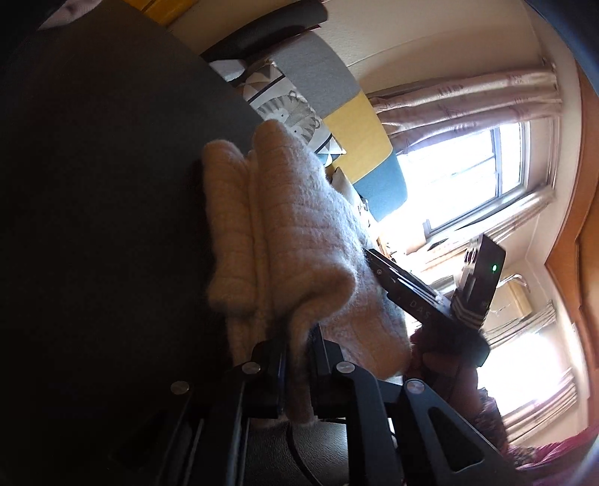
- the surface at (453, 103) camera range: 852 mm
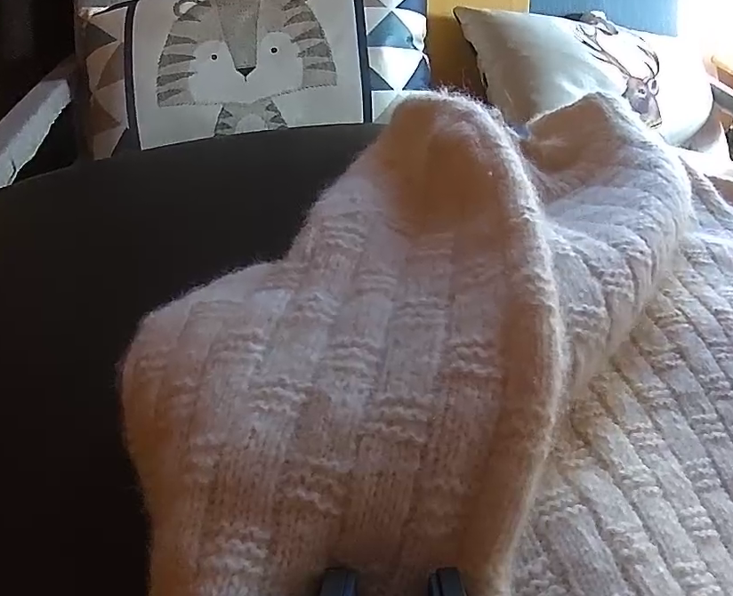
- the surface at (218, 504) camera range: 110 mm
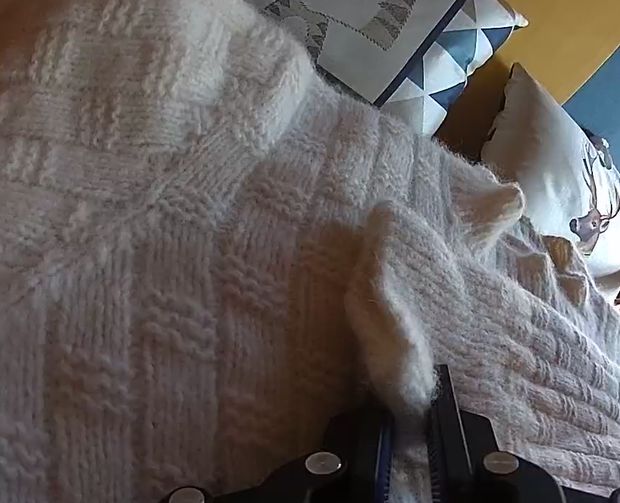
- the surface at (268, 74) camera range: 145 mm
